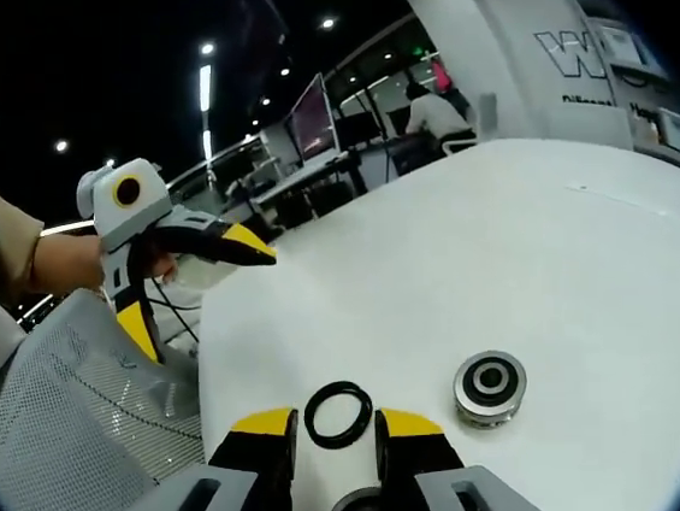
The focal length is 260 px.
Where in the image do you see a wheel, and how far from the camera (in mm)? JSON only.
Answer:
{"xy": [490, 388], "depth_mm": 98}

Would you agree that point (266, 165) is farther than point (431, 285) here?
Yes

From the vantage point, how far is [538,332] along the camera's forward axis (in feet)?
0.424

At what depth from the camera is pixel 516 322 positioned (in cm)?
14.6

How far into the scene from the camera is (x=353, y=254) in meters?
0.348

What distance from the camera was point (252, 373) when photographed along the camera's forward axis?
0.208m

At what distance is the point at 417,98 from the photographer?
5.489 feet

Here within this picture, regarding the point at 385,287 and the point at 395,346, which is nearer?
the point at 395,346

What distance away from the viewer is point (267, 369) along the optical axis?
0.675 feet

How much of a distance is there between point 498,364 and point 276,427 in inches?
4.51

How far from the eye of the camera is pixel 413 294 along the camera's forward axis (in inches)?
8.80

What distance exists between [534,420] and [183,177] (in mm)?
5048

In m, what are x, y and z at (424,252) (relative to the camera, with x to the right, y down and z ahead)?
(0.097, -0.005, 0.283)

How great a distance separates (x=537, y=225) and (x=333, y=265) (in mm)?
270

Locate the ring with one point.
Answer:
(341, 413)

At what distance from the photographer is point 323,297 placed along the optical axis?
281 millimetres

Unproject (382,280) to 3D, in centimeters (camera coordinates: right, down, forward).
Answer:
(4.5, 2.6, 26.6)

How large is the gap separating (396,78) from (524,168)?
351.2 cm
